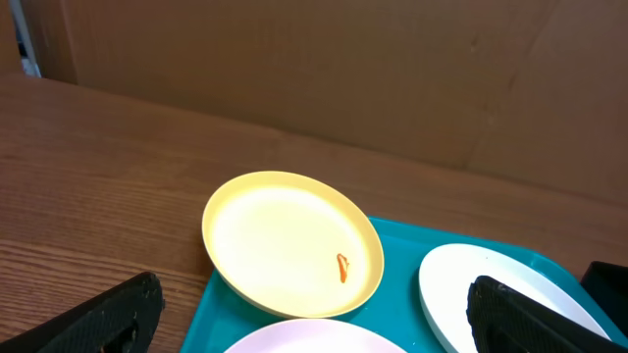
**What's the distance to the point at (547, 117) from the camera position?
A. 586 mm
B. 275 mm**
A

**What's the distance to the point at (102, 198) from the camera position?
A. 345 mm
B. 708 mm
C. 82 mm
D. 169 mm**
A

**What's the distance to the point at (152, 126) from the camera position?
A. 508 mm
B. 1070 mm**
A

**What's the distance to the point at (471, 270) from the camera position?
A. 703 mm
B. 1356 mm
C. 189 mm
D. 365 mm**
D

